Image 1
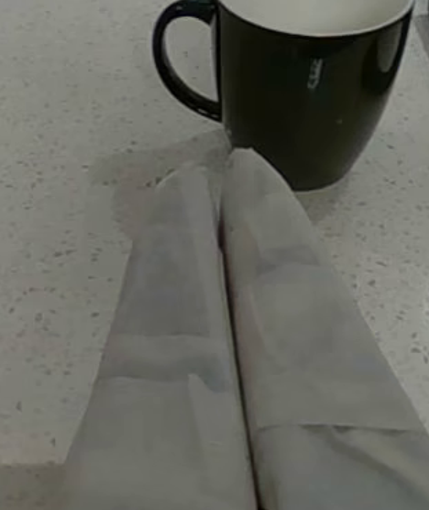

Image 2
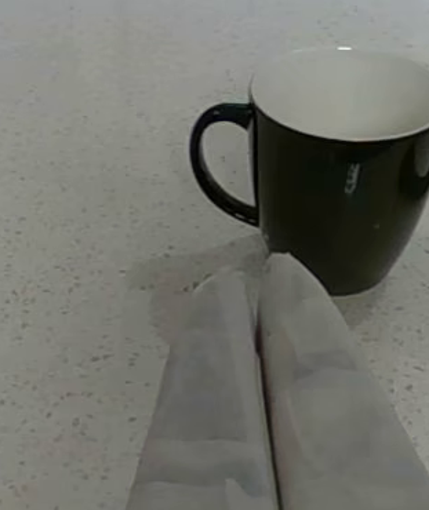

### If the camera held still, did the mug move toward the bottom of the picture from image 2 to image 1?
no

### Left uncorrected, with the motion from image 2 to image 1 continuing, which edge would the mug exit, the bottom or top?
top

